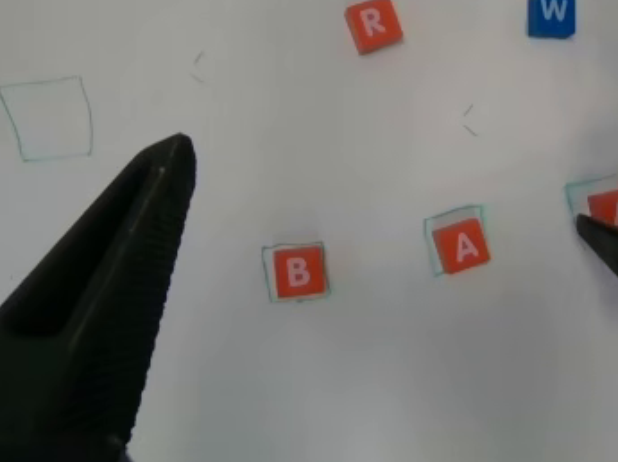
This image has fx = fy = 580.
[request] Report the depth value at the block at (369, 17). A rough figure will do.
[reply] 38 cm.
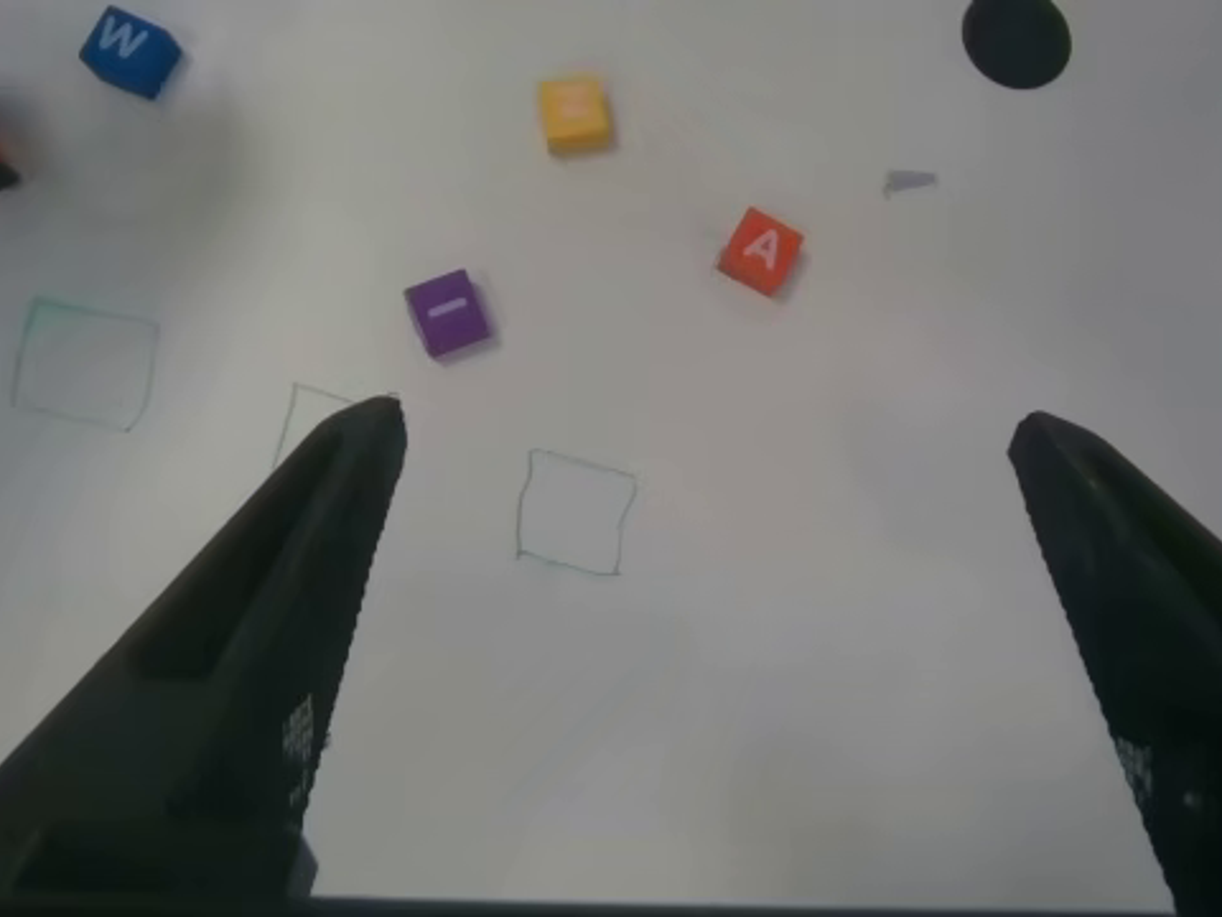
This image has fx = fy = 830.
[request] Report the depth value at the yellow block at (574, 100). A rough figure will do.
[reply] 39 cm.
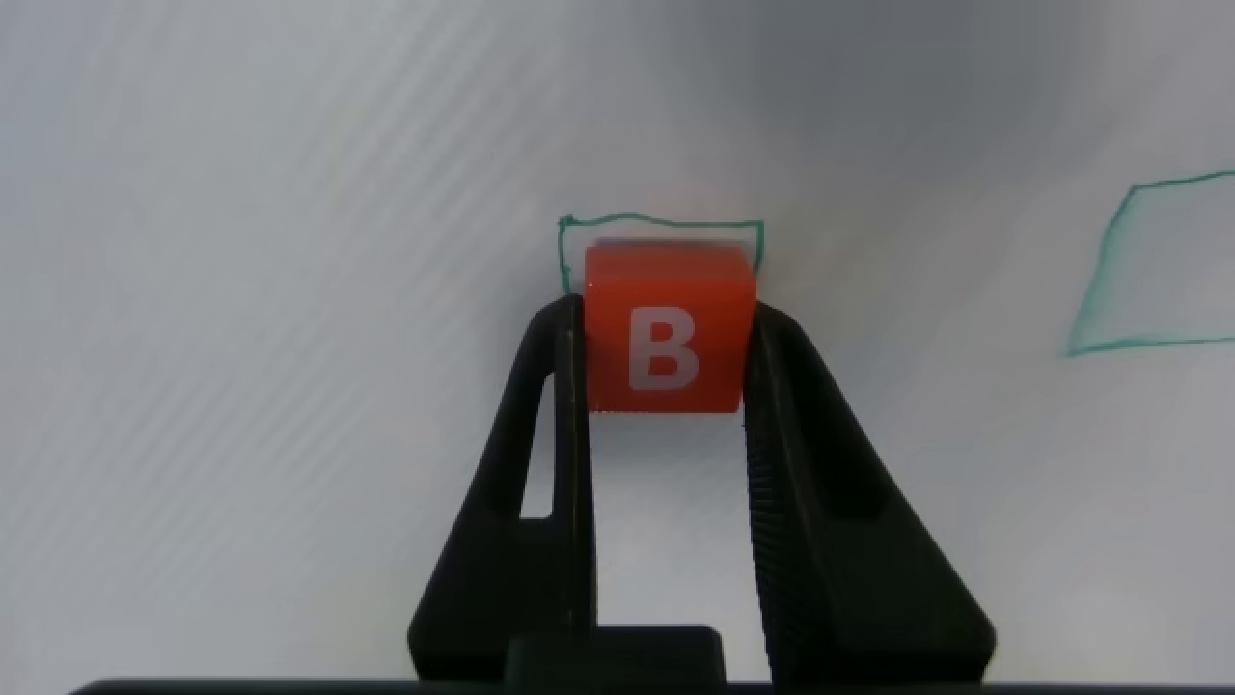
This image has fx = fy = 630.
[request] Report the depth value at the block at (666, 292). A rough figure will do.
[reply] 11 cm.
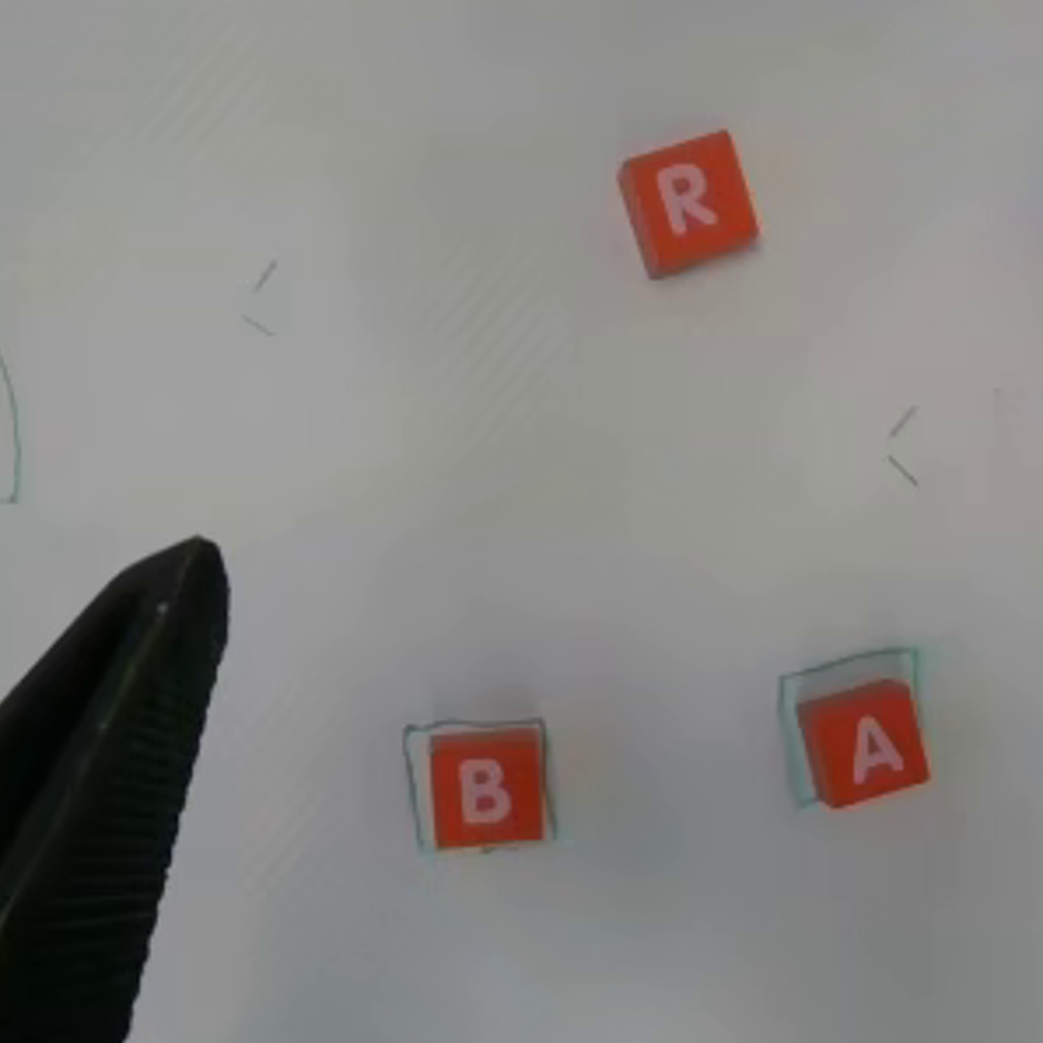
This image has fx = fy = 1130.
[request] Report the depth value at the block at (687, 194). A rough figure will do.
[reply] 30 cm.
